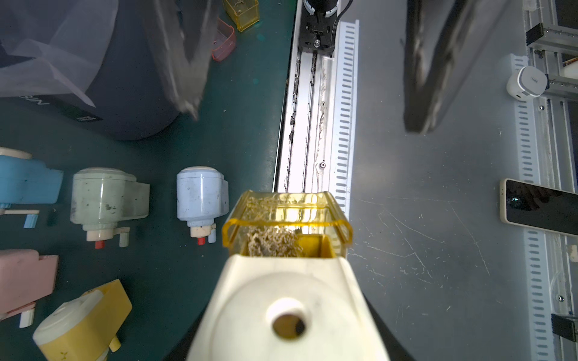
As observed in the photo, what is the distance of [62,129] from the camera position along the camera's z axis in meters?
0.329

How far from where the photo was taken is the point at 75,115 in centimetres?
22.9

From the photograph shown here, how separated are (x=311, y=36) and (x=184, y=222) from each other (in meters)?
0.382

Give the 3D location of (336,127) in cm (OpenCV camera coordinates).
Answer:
(9.2, -8.1, 36.8)

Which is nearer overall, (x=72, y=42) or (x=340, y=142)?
(x=72, y=42)

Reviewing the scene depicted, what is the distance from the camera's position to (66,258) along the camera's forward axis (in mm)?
303

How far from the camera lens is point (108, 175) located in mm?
249

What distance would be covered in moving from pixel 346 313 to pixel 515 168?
0.541 m

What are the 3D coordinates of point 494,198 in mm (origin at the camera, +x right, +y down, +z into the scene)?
(386, 41, 374)

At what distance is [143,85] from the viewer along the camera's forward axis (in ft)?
0.797

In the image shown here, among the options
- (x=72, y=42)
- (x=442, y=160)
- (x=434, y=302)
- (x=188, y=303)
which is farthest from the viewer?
(x=442, y=160)

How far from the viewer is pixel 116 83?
21.0cm

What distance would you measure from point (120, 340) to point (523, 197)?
0.704m

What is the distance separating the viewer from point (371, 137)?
37.1 cm

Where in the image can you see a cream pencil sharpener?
(288, 306)

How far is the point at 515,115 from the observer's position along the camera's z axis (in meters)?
0.403

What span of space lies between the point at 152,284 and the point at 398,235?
0.404 metres

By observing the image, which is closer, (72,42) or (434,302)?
(72,42)
